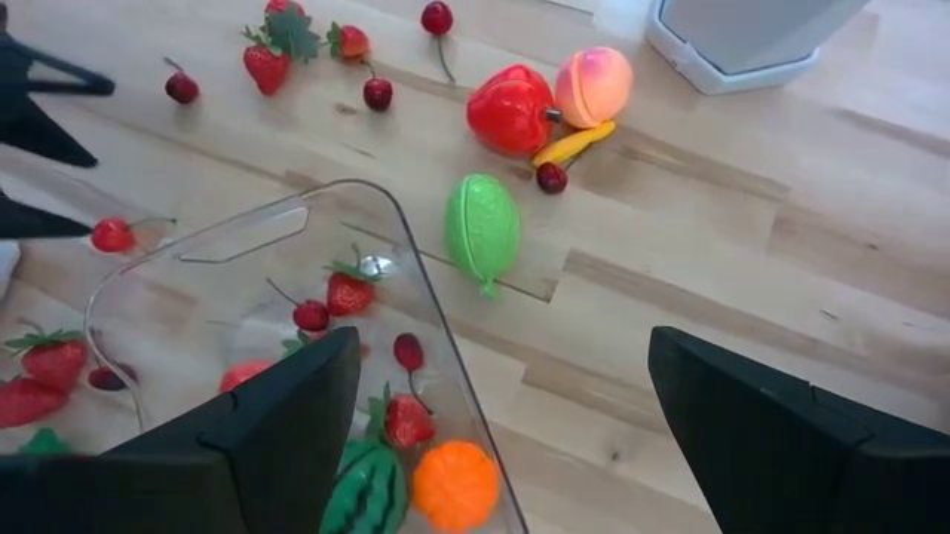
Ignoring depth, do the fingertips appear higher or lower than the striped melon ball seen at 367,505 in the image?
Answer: Higher
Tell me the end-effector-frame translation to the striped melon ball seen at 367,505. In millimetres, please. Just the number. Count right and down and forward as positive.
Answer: (-67, 157, 100)
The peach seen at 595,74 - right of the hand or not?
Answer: Yes
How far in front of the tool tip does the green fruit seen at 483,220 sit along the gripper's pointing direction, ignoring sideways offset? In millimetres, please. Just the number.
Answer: 201
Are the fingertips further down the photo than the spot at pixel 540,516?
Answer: No
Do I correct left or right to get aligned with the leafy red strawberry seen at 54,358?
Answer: left
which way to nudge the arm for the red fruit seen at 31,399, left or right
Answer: left
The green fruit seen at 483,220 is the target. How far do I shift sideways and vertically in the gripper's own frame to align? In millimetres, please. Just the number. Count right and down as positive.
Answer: (-4, 27)
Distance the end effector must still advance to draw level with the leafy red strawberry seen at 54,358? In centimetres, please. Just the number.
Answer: 18.5
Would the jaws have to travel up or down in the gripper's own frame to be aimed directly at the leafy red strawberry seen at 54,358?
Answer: down
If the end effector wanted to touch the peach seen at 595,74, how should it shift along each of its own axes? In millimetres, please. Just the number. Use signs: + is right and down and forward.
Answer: (73, -60, 258)
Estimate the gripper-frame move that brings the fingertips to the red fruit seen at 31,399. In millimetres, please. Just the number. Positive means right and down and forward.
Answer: (-308, 145, 174)
